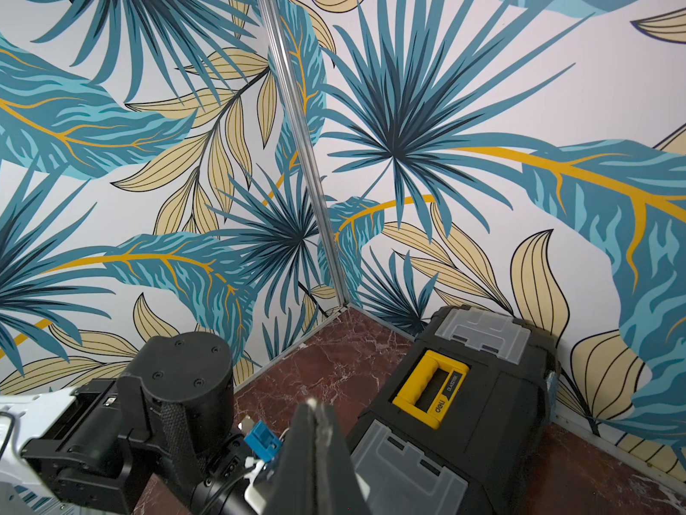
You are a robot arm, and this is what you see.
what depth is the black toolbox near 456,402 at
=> Roughly 44.3 centimeters
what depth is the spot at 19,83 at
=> Roughly 43.9 centimeters
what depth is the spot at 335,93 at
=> Roughly 67.5 centimeters
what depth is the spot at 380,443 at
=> Roughly 40.9 centimeters
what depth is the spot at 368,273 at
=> Roughly 89.0 centimeters
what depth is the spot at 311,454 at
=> Roughly 7.2 centimeters
